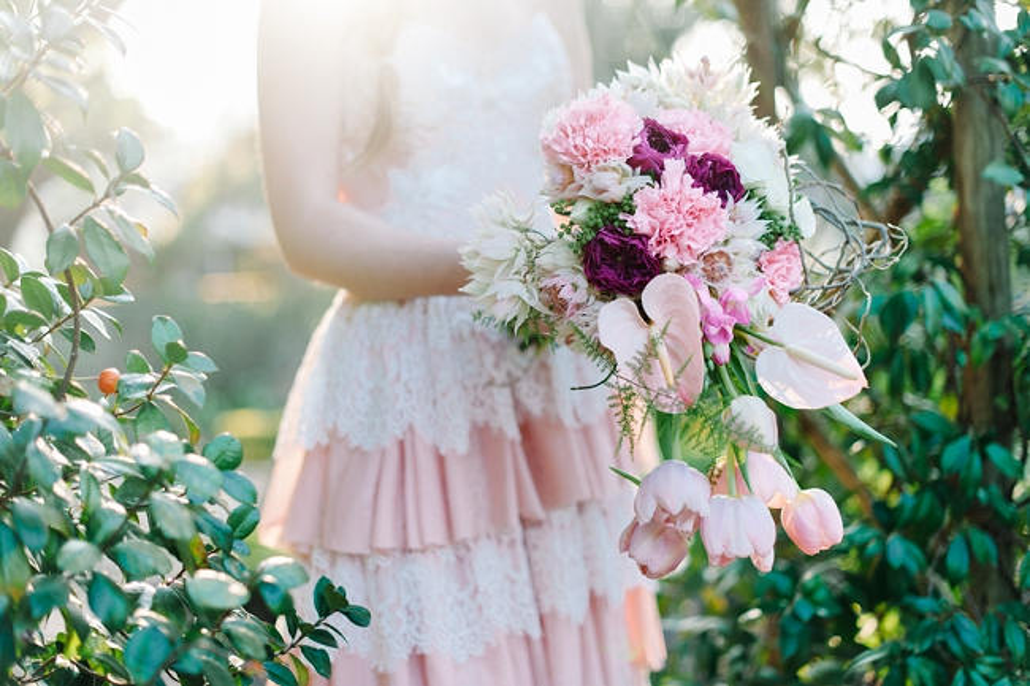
What distance separates the pink anthurium at 664,331 from the camera?
=> 1.50 meters
Which is nearer to us in this shot, the spot at 732,322 or the spot at 400,266?
=> The spot at 732,322
Report the depth value at the pink carnation at 679,216.
=> 1.51 meters
